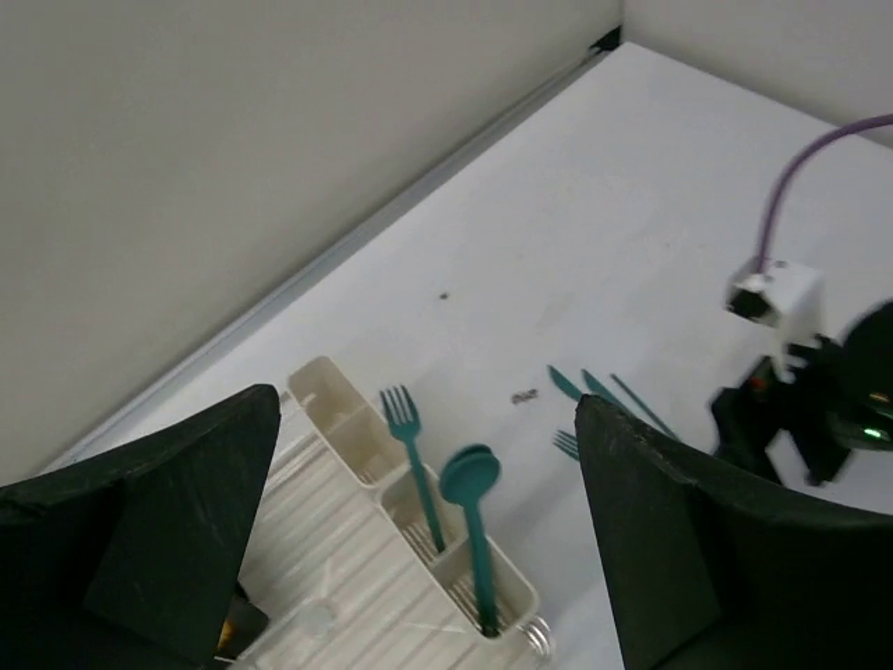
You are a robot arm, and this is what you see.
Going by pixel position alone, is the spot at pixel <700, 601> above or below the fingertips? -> below
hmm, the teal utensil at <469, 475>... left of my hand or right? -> right
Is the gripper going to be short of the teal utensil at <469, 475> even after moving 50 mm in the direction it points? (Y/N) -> Y
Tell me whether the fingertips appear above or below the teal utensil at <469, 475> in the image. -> above
